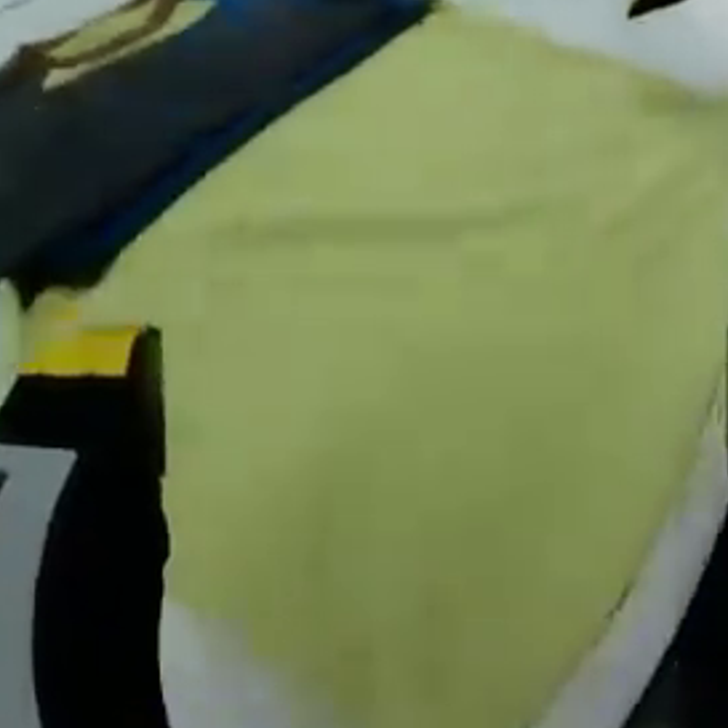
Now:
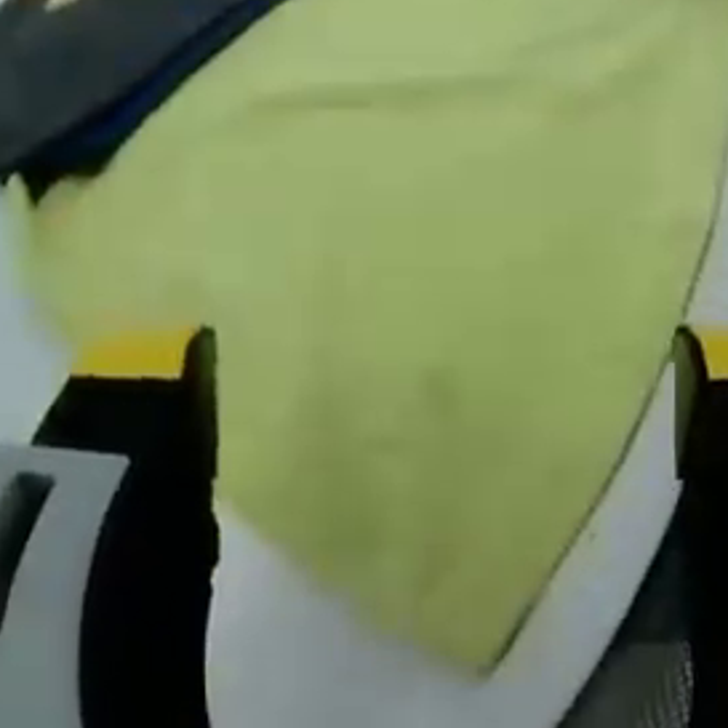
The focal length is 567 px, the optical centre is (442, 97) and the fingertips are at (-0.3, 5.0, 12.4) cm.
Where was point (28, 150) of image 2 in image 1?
[19, 250]
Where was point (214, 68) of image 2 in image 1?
[216, 181]
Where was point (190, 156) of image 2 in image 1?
[188, 279]
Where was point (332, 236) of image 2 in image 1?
[332, 384]
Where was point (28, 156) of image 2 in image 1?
[19, 257]
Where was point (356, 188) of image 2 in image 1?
[359, 332]
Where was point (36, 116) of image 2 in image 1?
[27, 210]
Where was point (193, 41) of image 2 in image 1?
[195, 147]
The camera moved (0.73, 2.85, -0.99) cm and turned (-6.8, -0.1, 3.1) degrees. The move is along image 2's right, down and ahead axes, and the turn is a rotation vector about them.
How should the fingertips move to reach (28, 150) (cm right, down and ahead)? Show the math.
Match in image 1: (19, 250)
Lens distortion: too large to triangulate
Estimated depth ≈ 19.8 cm
Right of the camera ≈ -18.1 cm
Down from the camera ≈ 2.3 cm
Offset = (right, down, depth) - fingertips = (-18.1, 2.3, 19.8) - (-0.3, 5.0, 12.4) = (-17.8, -2.7, 7.4) cm
Would closing now pinch that exact spot? no
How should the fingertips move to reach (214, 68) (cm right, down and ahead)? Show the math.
Match in image 1: (216, 181)
Lens distortion: too large to triangulate
Estimated depth ≈ 25.7 cm
Right of the camera ≈ -10.9 cm
Down from the camera ≈ -1.4 cm
Offset = (right, down, depth) - fingertips = (-10.9, -1.4, 25.7) - (-0.3, 5.0, 12.4) = (-10.6, -6.4, 13.3) cm
Would closing now pinch that exact spot? no
